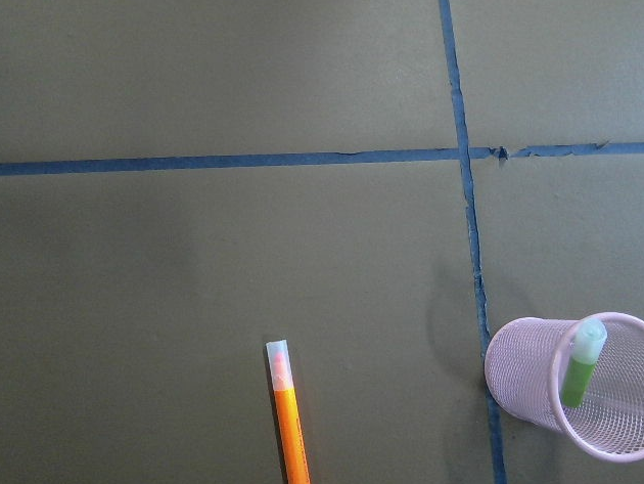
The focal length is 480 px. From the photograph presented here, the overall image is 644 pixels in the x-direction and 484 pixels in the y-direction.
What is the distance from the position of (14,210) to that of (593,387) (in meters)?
0.454

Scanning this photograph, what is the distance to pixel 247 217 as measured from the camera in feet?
1.249

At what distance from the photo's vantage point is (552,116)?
427 millimetres

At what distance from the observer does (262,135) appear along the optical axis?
0.393 m

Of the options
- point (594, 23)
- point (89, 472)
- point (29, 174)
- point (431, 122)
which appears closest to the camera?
point (89, 472)

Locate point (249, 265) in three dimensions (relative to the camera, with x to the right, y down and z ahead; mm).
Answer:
(-57, 19, 375)

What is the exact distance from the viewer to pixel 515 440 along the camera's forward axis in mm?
377

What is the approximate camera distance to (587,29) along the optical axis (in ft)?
1.462

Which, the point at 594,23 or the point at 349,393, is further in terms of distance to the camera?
the point at 594,23

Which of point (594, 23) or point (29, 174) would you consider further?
point (594, 23)

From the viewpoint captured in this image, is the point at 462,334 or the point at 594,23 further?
the point at 594,23

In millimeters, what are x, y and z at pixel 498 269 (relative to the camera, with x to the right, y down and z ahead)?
(148, 23, 398)

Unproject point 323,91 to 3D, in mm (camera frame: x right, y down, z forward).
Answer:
(1, -128, 405)

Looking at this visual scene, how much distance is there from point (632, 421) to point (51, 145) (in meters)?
0.464

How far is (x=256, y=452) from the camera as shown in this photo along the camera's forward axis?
353 mm

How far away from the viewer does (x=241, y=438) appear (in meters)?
0.354

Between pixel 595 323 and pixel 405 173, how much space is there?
0.184 meters

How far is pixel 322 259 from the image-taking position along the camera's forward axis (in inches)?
15.05

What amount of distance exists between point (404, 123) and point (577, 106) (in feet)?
0.536

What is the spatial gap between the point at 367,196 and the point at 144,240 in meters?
0.181

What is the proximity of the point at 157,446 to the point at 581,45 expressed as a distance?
19.68 inches

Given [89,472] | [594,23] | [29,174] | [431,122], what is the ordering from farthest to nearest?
1. [594,23]
2. [431,122]
3. [29,174]
4. [89,472]

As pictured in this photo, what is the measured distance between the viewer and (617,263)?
412 mm
